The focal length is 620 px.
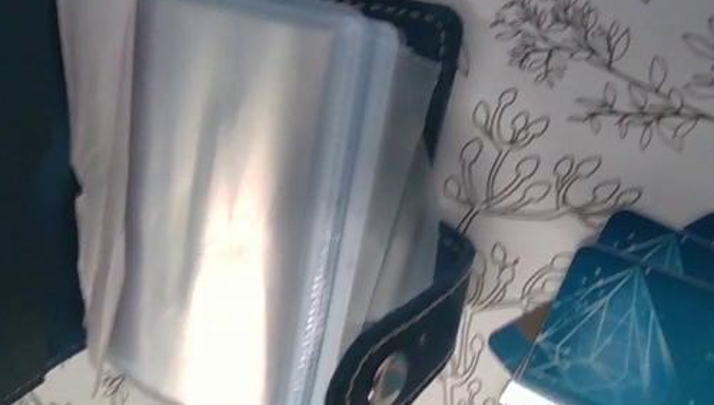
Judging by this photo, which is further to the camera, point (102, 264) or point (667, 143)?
point (102, 264)

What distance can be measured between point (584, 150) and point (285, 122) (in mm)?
57

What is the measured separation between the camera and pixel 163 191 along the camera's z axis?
0.422 ft

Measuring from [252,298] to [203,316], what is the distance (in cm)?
1.4

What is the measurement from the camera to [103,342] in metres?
0.14

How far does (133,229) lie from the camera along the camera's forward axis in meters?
0.13

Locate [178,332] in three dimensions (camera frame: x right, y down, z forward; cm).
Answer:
(-4.1, 3.0, 13.8)

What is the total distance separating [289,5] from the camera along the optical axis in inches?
4.45

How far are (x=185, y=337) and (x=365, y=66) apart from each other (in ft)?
0.24

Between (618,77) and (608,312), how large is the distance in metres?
0.04

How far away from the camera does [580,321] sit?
124mm

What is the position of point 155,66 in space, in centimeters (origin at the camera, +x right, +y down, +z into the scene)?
(-4.0, -2.7, 12.0)

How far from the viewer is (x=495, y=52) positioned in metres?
0.12

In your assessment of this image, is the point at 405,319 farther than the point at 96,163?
No

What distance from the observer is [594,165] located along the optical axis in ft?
0.38

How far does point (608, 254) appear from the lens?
0.390 ft

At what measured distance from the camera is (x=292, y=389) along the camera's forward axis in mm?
139

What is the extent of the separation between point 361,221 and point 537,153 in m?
0.04

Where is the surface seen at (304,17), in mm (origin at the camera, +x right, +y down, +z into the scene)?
(-10, -33, 111)

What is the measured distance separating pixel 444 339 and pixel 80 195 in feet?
0.28
